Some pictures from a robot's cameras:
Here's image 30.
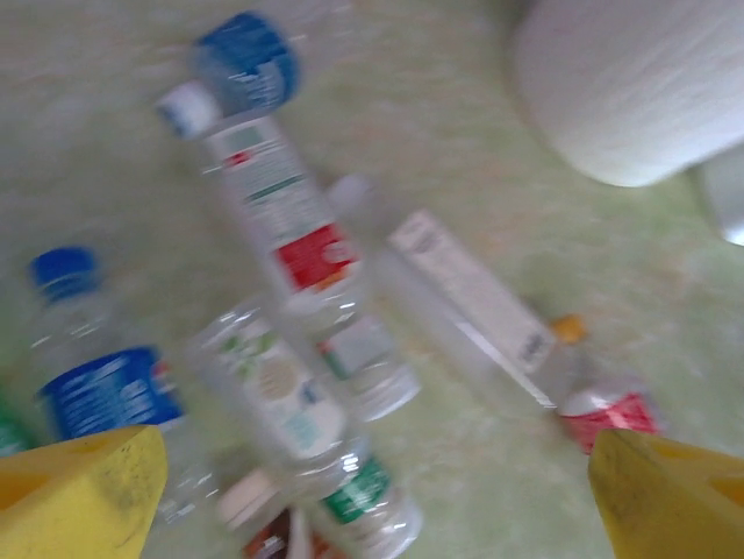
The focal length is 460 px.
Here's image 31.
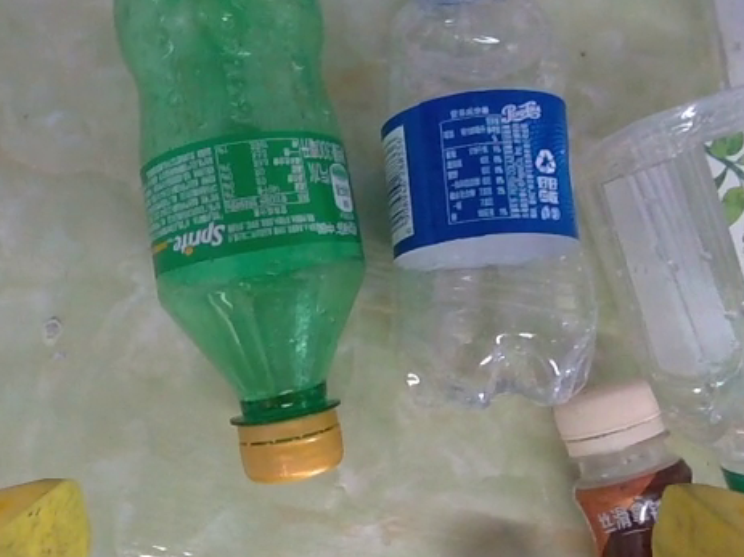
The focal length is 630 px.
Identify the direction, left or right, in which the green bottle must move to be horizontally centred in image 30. right
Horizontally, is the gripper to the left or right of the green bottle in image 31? right
